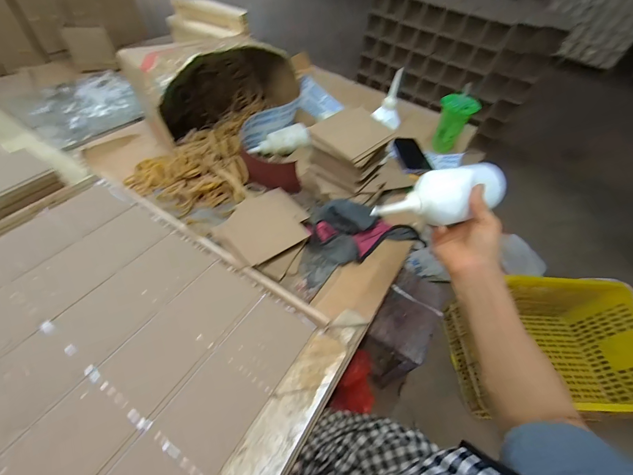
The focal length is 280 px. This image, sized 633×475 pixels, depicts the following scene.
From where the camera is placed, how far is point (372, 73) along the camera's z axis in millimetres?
1860

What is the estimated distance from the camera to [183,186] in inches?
21.45

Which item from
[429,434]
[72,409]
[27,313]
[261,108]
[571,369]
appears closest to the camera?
[72,409]

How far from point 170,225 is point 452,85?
5.813 feet

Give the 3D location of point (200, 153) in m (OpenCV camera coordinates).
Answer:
(-0.229, -0.165, 0.548)

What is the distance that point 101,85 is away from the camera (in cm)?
82.1

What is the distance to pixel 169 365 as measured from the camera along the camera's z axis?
14.82 inches

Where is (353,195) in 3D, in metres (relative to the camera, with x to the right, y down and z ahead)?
(0.067, -0.076, 0.501)

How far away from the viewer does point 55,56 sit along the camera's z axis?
872 mm

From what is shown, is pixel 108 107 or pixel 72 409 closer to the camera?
pixel 72 409

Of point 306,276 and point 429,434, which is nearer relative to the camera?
point 306,276

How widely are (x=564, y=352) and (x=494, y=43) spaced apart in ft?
4.631

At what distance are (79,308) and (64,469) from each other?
199mm

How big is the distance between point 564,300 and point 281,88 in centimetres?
136.7

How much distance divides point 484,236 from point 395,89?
0.392 m

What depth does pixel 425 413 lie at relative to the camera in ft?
3.150

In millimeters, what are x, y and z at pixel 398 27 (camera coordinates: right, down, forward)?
(455, -1158, 1537)

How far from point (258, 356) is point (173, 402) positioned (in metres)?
0.114

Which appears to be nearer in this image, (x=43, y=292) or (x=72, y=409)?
(x=72, y=409)

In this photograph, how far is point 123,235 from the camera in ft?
1.630

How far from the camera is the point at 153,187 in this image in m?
0.571

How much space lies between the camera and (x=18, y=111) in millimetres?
697

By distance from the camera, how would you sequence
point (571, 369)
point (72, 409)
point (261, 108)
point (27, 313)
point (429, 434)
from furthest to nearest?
point (571, 369), point (429, 434), point (261, 108), point (27, 313), point (72, 409)
